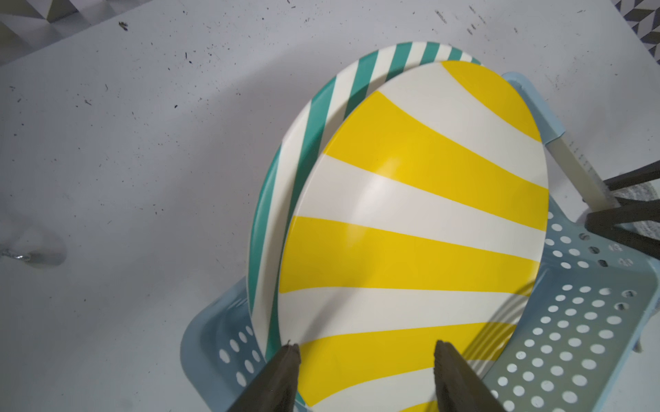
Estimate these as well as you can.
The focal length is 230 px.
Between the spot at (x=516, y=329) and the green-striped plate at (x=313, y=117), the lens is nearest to the green-striped plate at (x=313, y=117).
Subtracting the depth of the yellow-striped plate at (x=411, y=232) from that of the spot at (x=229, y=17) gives 4.0 inches.
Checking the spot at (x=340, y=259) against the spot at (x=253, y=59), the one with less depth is the spot at (x=340, y=259).
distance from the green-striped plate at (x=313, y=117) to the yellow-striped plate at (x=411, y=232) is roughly 3.2 inches
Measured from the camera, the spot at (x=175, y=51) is 8.8 inches away.
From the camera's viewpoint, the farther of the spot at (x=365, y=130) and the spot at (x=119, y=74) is the spot at (x=119, y=74).
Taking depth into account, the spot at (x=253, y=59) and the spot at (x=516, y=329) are 14.6 inches apart.
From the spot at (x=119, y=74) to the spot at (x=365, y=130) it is 9.8 inches.
